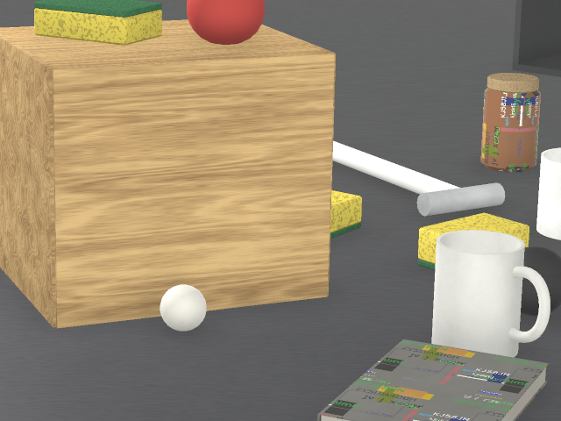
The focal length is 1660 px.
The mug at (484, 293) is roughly 10 cm across.
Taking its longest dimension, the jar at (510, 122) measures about 13 cm.
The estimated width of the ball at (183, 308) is 4 cm.
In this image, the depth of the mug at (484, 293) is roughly 145 cm.
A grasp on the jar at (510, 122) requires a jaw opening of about 7 cm.
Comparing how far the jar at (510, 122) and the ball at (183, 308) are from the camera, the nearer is the ball.
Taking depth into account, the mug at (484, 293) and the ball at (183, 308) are 27 cm apart.
